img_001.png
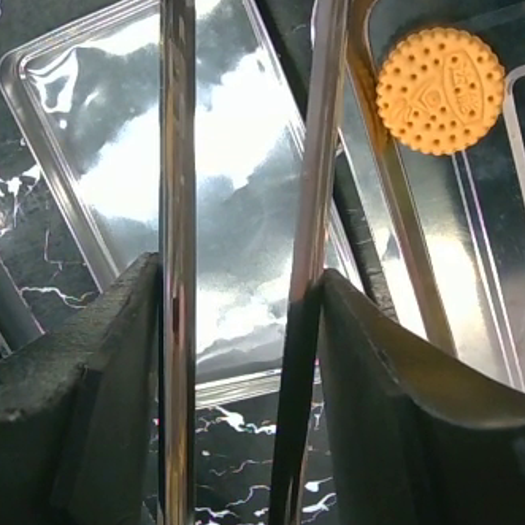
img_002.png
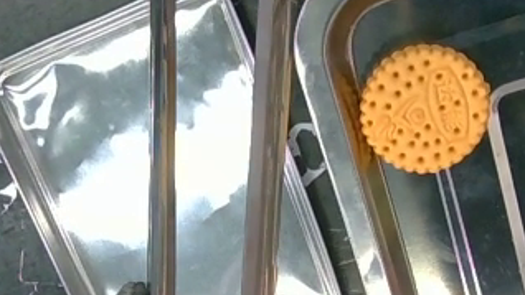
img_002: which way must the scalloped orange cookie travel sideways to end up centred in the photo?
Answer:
left
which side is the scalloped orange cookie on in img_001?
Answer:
right
